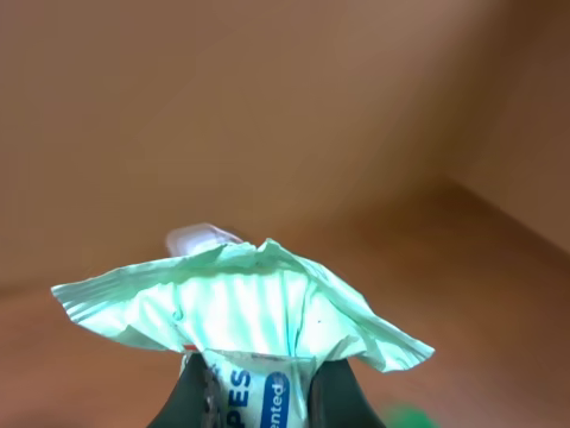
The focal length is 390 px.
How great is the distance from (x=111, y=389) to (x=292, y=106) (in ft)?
1.600

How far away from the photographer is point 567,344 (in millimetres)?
657

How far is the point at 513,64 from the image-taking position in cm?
88.2

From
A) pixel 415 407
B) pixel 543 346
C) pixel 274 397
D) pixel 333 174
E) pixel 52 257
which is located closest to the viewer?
pixel 274 397

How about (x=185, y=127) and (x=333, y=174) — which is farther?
(x=333, y=174)

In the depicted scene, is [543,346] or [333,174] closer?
[543,346]

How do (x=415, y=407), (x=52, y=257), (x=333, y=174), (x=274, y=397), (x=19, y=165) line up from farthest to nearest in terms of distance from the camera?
(x=333, y=174)
(x=52, y=257)
(x=415, y=407)
(x=19, y=165)
(x=274, y=397)

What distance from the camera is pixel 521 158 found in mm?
924

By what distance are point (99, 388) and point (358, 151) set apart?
0.618 meters

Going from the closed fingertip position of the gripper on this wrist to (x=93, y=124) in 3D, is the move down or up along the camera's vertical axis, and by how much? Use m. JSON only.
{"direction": "up", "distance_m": 0.148}

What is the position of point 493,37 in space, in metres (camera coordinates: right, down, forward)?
(0.436, -0.369, 0.814)

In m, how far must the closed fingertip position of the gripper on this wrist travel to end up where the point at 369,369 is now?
0.511

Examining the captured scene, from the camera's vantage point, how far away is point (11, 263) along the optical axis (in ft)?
1.757

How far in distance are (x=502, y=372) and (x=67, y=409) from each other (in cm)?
60.6

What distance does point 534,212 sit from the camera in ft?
2.999

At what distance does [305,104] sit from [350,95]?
0.321ft

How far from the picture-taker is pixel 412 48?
70.7cm

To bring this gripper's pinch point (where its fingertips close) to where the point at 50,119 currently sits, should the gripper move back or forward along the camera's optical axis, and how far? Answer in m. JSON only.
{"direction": "forward", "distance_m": 0.354}

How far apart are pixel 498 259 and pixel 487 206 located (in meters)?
0.212

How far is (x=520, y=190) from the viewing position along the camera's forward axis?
0.938 m

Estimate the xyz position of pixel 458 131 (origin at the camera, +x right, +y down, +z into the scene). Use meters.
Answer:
(0.435, -0.207, 0.975)

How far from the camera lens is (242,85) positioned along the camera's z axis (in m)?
0.564

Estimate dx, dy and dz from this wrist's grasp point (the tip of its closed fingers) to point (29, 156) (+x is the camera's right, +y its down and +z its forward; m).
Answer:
(-0.311, -0.105, 0.366)

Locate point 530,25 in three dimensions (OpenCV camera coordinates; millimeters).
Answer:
(522, -402, 830)

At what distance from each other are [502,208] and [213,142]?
2.508 ft

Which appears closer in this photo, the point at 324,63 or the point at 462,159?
the point at 324,63

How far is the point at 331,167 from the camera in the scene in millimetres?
791
